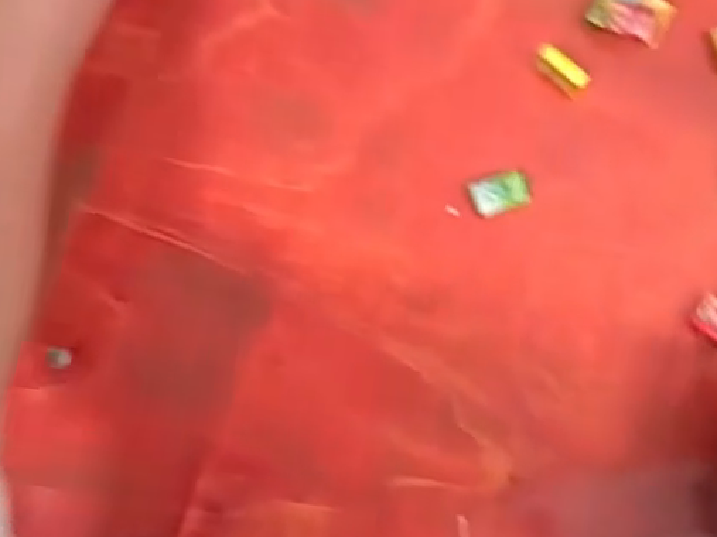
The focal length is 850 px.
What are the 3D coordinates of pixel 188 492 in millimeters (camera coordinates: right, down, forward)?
(-82, 108, 414)

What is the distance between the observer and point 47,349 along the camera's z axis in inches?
16.95

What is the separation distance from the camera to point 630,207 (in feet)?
1.343

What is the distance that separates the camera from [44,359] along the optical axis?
430mm

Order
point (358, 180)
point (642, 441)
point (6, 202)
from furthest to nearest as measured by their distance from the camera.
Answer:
point (358, 180) → point (642, 441) → point (6, 202)

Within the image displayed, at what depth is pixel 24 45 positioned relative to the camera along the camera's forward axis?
36.7 centimetres

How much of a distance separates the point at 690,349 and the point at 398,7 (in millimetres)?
230

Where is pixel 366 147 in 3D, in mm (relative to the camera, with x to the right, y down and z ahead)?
(4, -63, 438)

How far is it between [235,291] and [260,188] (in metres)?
0.055

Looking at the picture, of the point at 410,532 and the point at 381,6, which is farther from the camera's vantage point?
the point at 381,6

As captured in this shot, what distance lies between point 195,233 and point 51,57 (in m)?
0.107

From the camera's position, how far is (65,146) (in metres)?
0.438

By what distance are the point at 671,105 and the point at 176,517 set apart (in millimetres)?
316

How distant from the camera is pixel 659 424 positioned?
0.390 meters

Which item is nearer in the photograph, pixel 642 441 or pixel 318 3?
pixel 642 441

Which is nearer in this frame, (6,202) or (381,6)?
(6,202)

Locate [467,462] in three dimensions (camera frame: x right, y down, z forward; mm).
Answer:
(52, 92, 400)

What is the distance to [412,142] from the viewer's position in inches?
17.10

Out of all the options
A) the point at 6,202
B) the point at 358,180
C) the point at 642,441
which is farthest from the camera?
the point at 358,180

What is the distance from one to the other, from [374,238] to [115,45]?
17.0 cm

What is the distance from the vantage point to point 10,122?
0.357 m

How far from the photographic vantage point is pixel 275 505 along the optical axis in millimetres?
409

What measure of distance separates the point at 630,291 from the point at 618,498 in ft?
0.320
